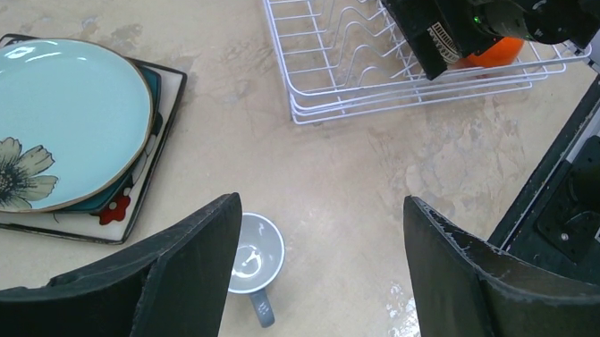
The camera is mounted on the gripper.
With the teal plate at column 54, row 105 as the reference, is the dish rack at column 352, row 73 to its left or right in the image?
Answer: Right.
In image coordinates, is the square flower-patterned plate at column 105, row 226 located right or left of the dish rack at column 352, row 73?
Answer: Left.
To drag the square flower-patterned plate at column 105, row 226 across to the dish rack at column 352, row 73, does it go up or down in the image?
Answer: Up.
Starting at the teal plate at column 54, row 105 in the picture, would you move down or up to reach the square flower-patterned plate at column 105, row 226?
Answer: Down.
